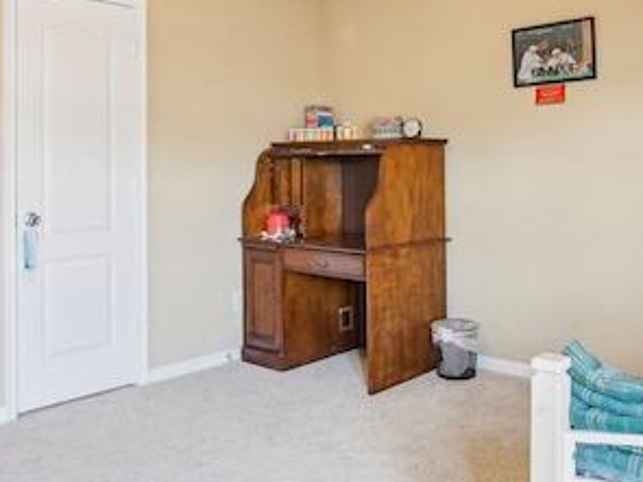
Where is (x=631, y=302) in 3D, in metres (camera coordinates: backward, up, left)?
(-3.35, -0.32, -1.64)

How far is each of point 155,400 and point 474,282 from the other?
192cm

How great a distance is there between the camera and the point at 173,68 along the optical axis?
396 cm

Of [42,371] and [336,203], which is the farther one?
[336,203]

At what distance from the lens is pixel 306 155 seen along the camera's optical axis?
4.31m

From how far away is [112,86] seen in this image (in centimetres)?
370

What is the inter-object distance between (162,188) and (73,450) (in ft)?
4.97

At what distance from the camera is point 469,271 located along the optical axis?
13.3ft

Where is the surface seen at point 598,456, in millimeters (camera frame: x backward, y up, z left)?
(-1381, -455, -591)

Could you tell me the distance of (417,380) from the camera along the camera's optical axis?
3.83 meters

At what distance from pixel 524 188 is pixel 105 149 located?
2.35 m

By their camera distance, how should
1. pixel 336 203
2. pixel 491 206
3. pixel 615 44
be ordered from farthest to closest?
pixel 336 203 > pixel 491 206 > pixel 615 44

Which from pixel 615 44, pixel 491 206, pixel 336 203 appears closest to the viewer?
pixel 615 44

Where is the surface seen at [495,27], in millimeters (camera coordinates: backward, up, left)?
(-3802, 1289, -1055)

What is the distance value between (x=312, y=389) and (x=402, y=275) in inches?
31.5

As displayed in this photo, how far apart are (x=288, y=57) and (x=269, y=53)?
17 centimetres

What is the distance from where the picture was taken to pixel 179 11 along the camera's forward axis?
3962mm

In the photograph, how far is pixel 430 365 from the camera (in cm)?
397

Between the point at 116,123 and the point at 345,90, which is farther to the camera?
the point at 345,90

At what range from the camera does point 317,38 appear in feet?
15.5

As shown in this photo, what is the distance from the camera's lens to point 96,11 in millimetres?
3601

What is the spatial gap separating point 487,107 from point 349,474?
2.27 m

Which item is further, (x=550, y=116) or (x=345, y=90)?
(x=345, y=90)
